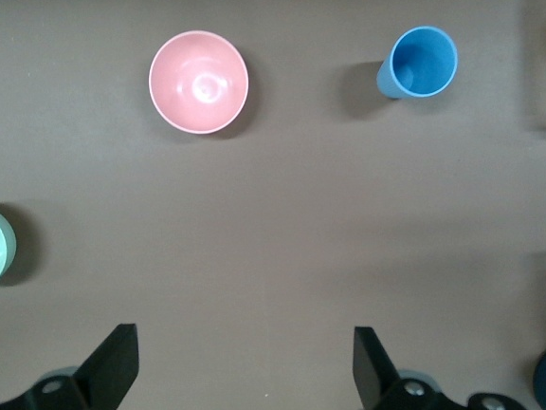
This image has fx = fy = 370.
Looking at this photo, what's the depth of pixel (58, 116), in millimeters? About 552 mm
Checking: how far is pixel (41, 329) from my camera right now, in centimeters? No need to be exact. About 60 cm
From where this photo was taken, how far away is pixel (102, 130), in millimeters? About 555 mm
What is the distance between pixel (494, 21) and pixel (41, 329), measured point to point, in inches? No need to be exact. About 34 in
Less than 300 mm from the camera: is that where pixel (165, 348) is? No
